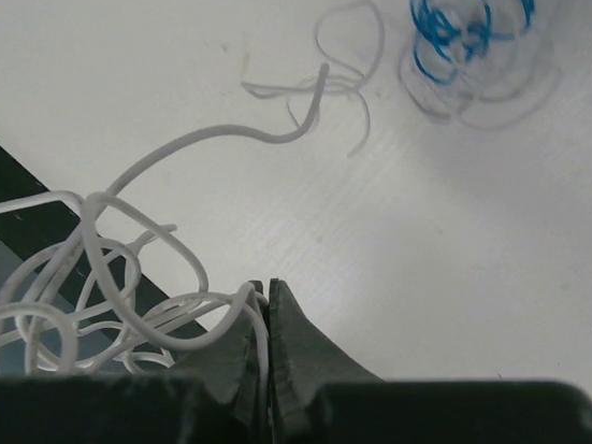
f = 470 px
Along the camera's viewing axis, the point at (203, 177) is 348 mm out.
Along the camera's viewing axis, the table at pixel (514, 294) is 291 mm out.
Along the camera's viewing axis, the point at (477, 204) is 274 mm out.
Along the camera's viewing axis, the point at (540, 59) is 229 mm out.
Along the camera's viewing axis, the point at (489, 167) is 261 mm out.
Along the camera's viewing axis, the point at (293, 99) is 289 mm out.
The camera's distance to the point at (177, 281) is greater than its distance to the point at (559, 160) by 171 mm.
